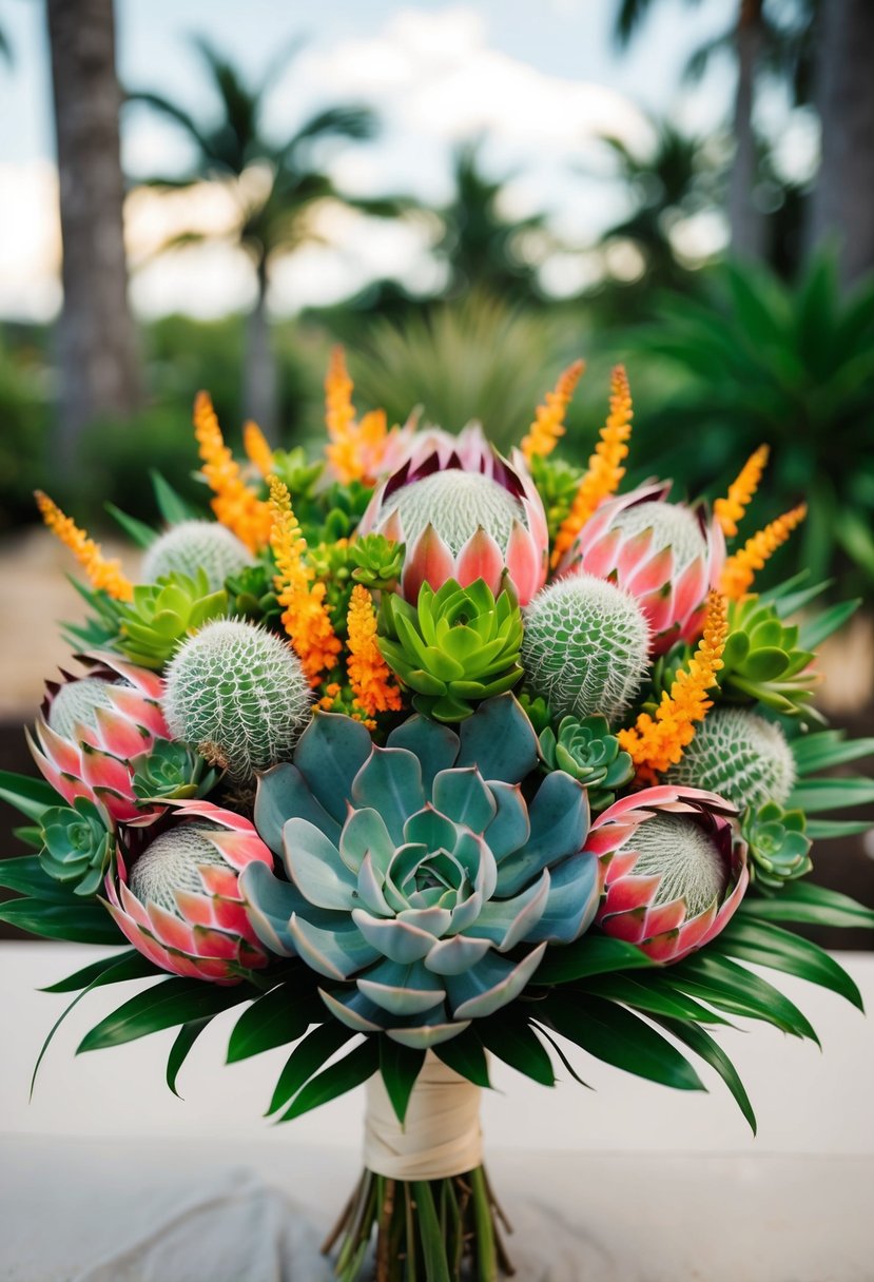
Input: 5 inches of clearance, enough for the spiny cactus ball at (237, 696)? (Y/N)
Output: Y
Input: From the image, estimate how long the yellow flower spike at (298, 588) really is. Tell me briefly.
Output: The longest visible dimension of the yellow flower spike at (298, 588) is 3.8 inches.
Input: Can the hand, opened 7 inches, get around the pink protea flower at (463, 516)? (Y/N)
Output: Y
